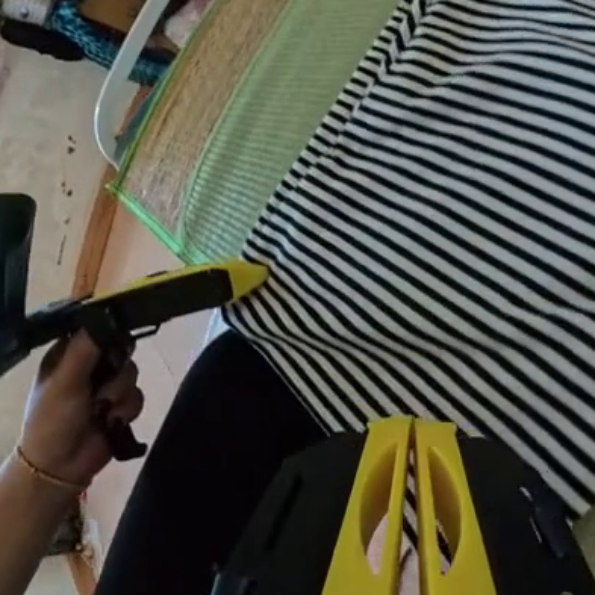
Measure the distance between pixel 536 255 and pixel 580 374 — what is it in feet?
0.27

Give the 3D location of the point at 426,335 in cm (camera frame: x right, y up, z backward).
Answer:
(8.6, -2.4, -27.8)

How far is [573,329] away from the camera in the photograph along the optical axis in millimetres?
211

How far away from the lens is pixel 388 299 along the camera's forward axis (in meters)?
0.30

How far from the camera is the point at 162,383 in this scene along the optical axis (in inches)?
84.50

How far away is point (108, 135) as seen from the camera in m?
0.89

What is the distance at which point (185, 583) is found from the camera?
13.95 inches

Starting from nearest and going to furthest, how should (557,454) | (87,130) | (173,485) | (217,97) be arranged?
1. (557,454)
2. (173,485)
3. (217,97)
4. (87,130)

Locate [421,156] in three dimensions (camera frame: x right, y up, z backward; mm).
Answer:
(90, 114, -325)

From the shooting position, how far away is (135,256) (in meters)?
2.82

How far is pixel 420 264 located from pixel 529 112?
5.37 inches

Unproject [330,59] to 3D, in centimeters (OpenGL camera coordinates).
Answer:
(2.3, 27.7, -47.3)

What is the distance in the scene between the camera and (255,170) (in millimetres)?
520

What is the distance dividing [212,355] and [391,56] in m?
0.34

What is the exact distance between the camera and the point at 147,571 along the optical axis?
373mm

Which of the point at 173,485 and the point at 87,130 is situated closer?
the point at 173,485

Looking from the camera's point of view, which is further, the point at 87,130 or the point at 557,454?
the point at 87,130

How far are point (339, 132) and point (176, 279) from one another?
195 millimetres

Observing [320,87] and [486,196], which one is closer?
[486,196]

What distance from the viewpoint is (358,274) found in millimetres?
327

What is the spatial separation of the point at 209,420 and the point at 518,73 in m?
0.41

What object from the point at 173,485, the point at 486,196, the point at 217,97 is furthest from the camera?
the point at 217,97

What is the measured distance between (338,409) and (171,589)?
25.8 cm
